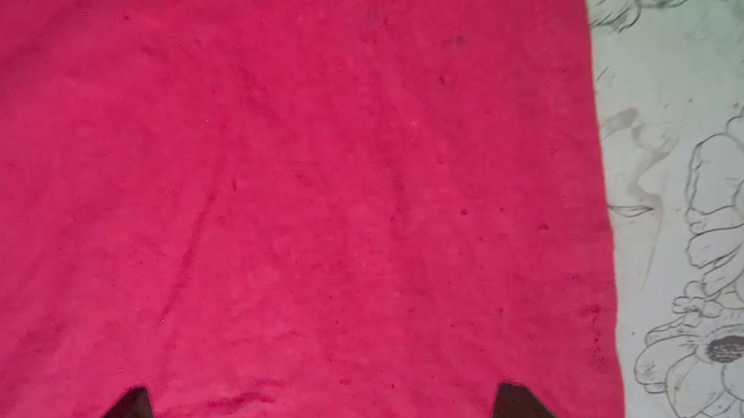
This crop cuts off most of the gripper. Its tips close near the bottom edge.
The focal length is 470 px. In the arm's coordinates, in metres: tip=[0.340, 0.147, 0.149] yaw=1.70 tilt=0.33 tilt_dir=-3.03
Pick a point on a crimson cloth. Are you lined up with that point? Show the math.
Crimson cloth: pixel (133, 73)
Where the gripper would land: (329, 218)
Error right in the image ≈ -0.094 m
Error up in the image ≈ 0.068 m
Image right, in the arm's axes = (cos(yaw), sin(yaw)) = (cos(1.70), sin(1.70)) = (-0.129, 0.992)
Image up, in the arm's axes = (-sin(yaw), cos(yaw)) = (-0.992, -0.129)
Move = error right × image right + error up × image up = -0.094 × (-0.129, 0.992) + 0.068 × (-0.992, -0.129) = (-0.055, -0.102) m
Goal = tip + move = (0.340, 0.147) + (-0.055, -0.102) = (0.285, 0.045) m
Length of the move = √((-0.055)² + (-0.102)²) = 0.116 m
Lined up (within 0.02 m)? 0.116 ≥ 0.02, so no
